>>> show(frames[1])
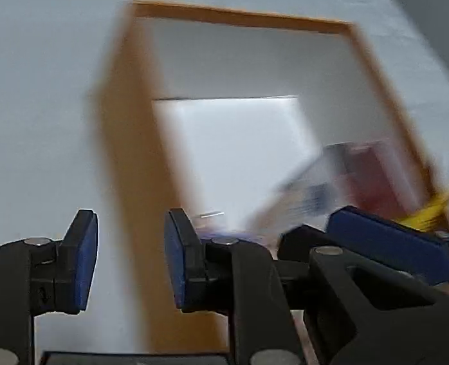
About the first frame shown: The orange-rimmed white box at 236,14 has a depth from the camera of 0.34 metres.
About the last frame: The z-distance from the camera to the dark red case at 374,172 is 0.37 metres.
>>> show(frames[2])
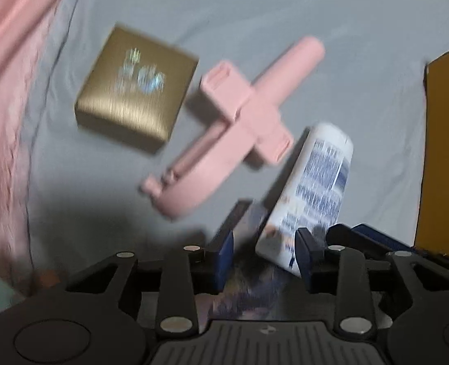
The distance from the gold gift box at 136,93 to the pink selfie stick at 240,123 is 0.06 metres.
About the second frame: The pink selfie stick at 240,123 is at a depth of 0.18 metres.
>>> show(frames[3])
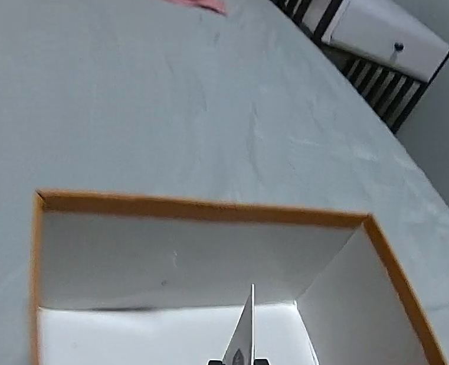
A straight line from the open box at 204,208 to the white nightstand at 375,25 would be 1.06 metres long.
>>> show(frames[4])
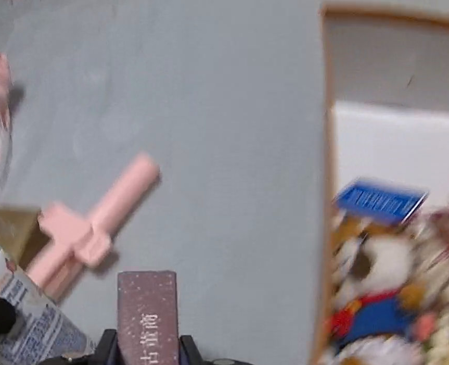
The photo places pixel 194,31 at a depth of 0.57 metres.
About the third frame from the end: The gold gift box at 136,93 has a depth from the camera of 0.16 metres.
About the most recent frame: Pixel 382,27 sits 0.30 metres from the camera.
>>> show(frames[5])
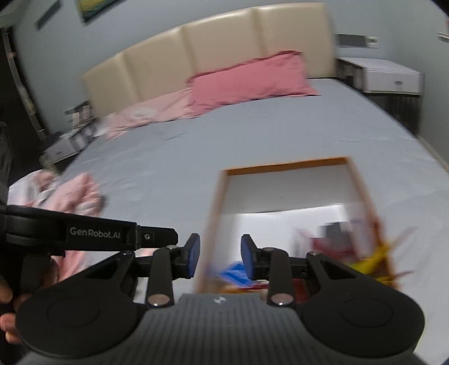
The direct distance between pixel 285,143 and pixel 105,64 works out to 1.48 metres.
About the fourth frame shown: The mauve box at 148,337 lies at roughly 0.13 metres from the camera.
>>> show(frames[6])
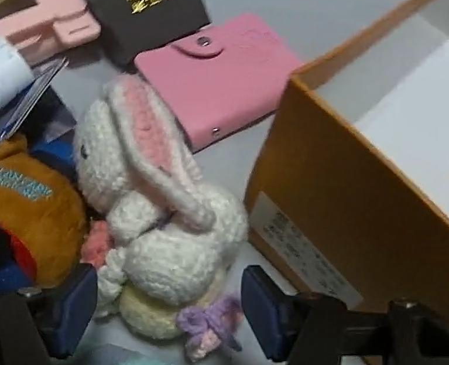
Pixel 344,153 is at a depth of 0.15 metres.
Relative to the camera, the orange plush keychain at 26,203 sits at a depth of 0.17 metres.
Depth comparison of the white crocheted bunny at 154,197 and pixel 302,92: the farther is the white crocheted bunny at 154,197.
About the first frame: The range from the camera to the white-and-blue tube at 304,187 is 0.34 metres.
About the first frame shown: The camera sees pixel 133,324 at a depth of 0.32 metres.
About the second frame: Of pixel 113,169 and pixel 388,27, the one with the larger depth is pixel 388,27.
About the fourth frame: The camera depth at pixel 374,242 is 0.23 metres.
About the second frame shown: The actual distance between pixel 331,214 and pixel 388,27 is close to 0.26 metres.
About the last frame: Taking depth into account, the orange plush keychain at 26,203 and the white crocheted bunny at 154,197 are 0.06 metres apart.
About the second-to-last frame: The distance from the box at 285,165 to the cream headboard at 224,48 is 1.13 metres.
